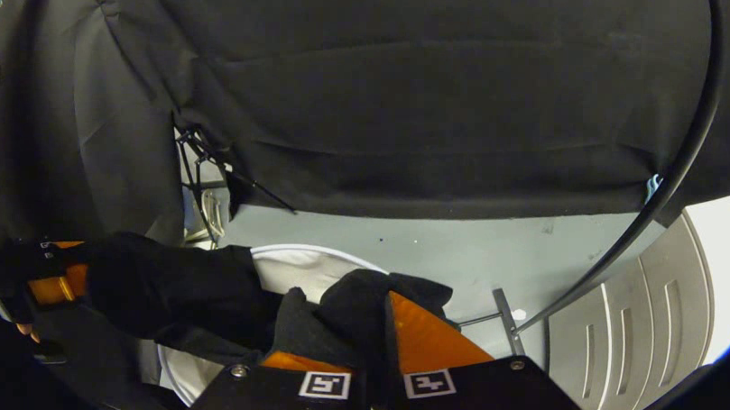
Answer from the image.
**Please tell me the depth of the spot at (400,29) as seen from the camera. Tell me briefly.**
48.3 centimeters, roughly.

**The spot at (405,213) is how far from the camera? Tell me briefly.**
Looks like 102.0 centimeters.

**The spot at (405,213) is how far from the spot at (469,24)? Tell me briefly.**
About 72.7 centimeters apart.

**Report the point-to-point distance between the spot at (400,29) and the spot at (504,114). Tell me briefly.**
Around 35.5 centimeters.

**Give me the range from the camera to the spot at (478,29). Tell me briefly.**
I'd estimate 45.0 centimeters.

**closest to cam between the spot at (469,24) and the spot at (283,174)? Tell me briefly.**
It's the spot at (469,24).

